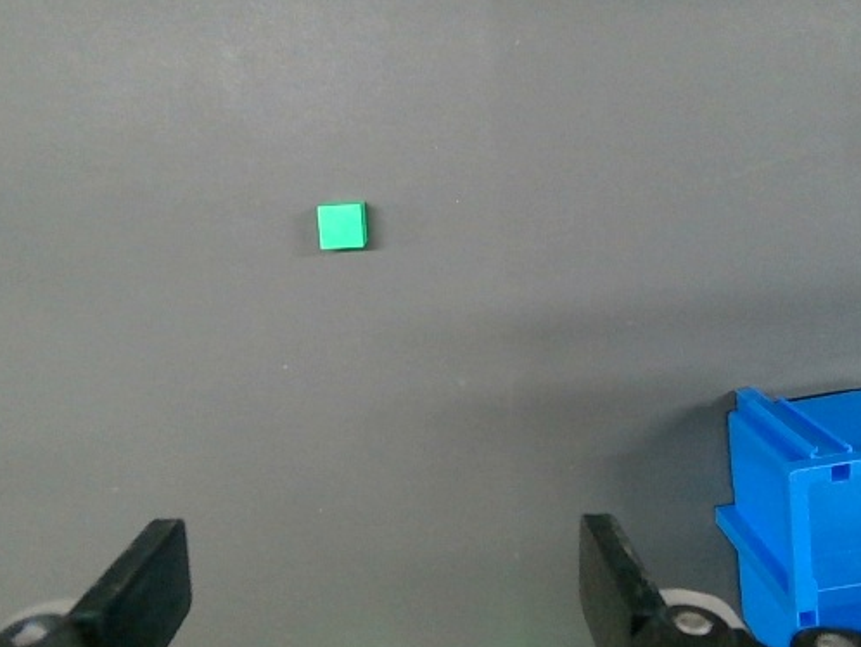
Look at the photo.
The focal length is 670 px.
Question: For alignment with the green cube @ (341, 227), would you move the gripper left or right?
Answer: Left.

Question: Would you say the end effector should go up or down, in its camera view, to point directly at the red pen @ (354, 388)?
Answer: No red pen in this image.

